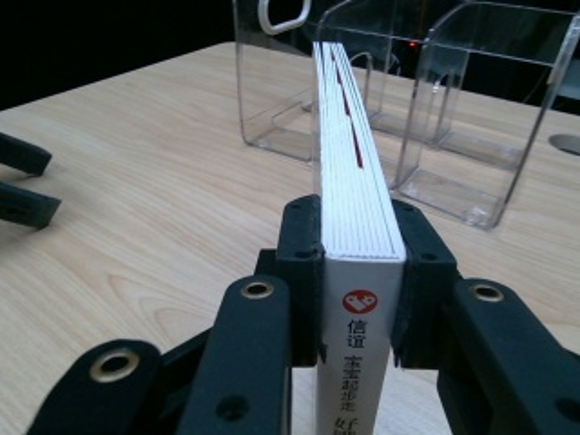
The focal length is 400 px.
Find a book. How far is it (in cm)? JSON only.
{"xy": [354, 182], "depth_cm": 10.0}
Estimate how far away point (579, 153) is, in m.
0.385
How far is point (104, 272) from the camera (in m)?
0.248
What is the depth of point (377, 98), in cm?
41.3
